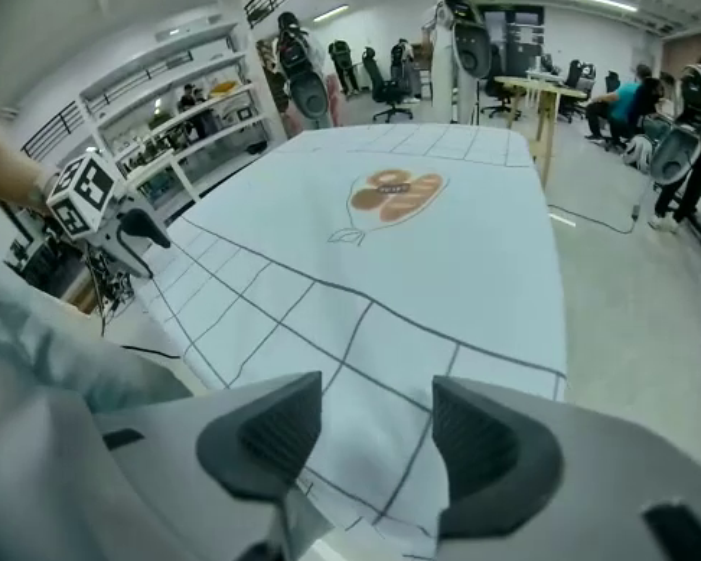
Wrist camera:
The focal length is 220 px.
Query: Of the two, point [531, 258] and point [501, 152], which is closest to the camera?
[1] point [531, 258] [2] point [501, 152]
Result: 1
Query: Guess how far point [362, 176] is from the lens.
[1] 479 millimetres [2] 154 millimetres [3] 328 millimetres [4] 224 millimetres
Result: 3
Query: Based on this photo, what's the distance between point [430, 140] and point [381, 85]?
[1] 3468 millimetres [2] 5978 millimetres
Result: 1
Query: Is point [313, 179] nearer the camera than point [381, 85], or is it the reverse?
[1] point [313, 179] [2] point [381, 85]
Result: 1
Query: Tell me the distance between point [313, 179] and point [501, 152].
[1] 340 millimetres [2] 192 millimetres [3] 109 millimetres [4] 600 millimetres
Result: 1
Query: Compare point [430, 140] with point [453, 183]: which one is closer to the camera?
[1] point [430, 140] [2] point [453, 183]
Result: 2
Query: Distance between point [362, 176] and point [453, 183] please
[1] 53 millimetres [2] 87 millimetres [3] 237 millimetres [4] 144 millimetres
Result: 4
